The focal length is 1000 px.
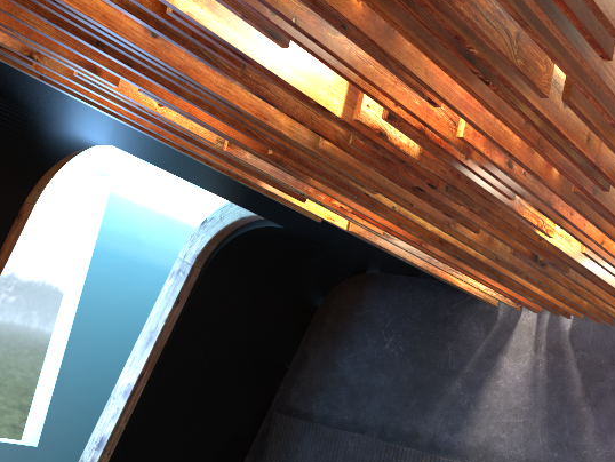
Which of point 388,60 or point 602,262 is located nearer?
point 388,60

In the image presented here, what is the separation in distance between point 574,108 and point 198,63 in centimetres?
139

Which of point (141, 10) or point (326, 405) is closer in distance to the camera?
point (141, 10)

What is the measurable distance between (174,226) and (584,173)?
571 cm

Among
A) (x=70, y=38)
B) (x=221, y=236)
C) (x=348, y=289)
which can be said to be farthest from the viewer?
(x=348, y=289)

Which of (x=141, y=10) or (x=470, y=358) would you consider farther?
(x=470, y=358)

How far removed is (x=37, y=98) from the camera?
5075mm

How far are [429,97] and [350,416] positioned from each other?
17.7 feet

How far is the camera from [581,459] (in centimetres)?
717

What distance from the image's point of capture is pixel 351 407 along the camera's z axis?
8284 millimetres

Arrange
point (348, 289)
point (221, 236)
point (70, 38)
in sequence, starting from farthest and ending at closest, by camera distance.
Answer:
point (348, 289) → point (221, 236) → point (70, 38)

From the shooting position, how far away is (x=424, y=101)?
350cm

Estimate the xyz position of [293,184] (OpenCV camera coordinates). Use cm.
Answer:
(-7, -24, 511)

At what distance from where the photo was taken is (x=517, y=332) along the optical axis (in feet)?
25.2

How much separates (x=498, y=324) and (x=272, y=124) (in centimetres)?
421

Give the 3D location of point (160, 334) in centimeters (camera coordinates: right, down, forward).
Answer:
(-109, 76, 744)

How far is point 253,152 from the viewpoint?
4608 millimetres

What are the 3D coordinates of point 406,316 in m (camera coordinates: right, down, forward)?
(0.80, 0.68, 8.23)

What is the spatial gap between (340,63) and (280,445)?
585 cm

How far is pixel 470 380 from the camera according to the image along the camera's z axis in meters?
7.78

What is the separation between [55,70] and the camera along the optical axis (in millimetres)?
3993

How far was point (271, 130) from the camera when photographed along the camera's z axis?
4144 mm

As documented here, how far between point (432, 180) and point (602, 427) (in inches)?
142
